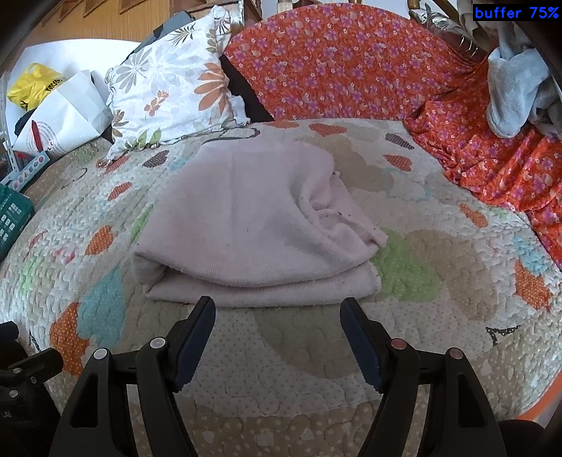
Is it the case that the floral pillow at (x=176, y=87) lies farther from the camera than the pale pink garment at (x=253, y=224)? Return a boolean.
True
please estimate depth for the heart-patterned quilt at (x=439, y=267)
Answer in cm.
17.1 centimetres
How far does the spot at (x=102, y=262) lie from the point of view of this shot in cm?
19.8 centimetres
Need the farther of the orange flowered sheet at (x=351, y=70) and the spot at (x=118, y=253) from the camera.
The orange flowered sheet at (x=351, y=70)
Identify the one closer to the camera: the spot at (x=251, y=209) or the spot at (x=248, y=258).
The spot at (x=248, y=258)
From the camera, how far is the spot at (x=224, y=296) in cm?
15.3 centimetres
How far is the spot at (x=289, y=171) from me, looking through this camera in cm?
18.9 centimetres
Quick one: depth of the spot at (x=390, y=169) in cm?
31.4 centimetres
